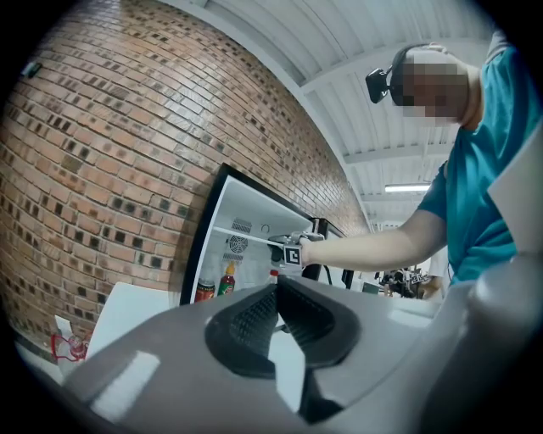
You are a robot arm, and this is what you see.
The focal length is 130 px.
What's the distance from my viewpoint to point (242, 125)?
A: 149 mm
B: 307 mm
C: 629 mm
C
What's the distance from my viewpoint to point (270, 187)?
A: 453 mm
B: 792 mm
C: 259 mm
B
What's the distance from my viewpoint to point (372, 140)?
A: 2932 mm
B: 1496 mm
B
What's the distance from my viewpoint to point (241, 106)?
A: 609 mm
B: 1145 mm
A
What's the distance from my viewpoint to point (368, 157)?
A: 1124 mm
B: 1737 mm
B
What's the distance from my viewpoint to point (310, 137)?
A: 1116 mm
B: 2059 mm
C: 605 mm
D: 3797 mm
A
At what distance from the camera does point (229, 208) appear?
A: 205 mm
B: 434 mm
C: 922 mm
B
